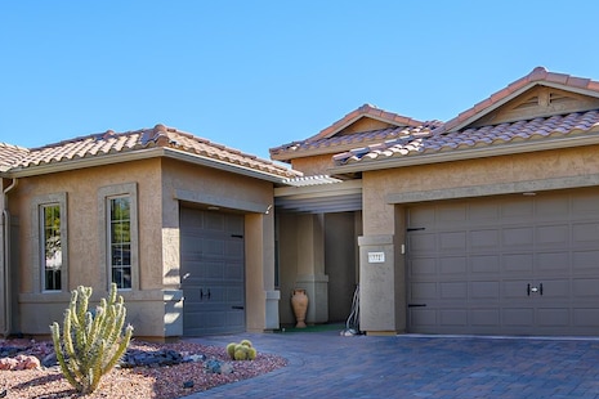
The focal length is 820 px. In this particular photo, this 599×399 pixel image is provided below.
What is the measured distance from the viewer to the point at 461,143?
14.2 meters

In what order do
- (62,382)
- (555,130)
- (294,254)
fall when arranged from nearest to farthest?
1. (62,382)
2. (555,130)
3. (294,254)

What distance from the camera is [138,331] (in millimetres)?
14511

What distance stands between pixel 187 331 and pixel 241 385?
5.15 meters

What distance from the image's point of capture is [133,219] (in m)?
14.7

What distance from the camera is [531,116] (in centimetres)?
1526

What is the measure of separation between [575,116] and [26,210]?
34.8 ft

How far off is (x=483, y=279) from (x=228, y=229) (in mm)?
5250

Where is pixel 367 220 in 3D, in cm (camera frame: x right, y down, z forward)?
(127, 40, 1532)

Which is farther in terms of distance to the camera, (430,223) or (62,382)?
(430,223)

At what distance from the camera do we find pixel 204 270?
15729mm

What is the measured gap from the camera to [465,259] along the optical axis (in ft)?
48.0

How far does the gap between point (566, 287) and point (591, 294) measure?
0.41 m

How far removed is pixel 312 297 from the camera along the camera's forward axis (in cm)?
1915

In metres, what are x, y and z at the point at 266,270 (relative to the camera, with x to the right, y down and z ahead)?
(-0.72, 1.52, 17.35)

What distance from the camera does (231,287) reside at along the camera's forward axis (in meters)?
16.6

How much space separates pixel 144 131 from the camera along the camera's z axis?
15627 millimetres

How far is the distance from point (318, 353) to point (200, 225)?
4027 millimetres

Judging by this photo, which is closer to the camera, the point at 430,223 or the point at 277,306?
the point at 430,223

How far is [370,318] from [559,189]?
4.09 meters

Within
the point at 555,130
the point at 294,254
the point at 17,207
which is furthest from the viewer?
the point at 294,254

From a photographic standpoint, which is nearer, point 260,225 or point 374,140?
point 260,225

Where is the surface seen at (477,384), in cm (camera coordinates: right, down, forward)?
(207, 216, 960)
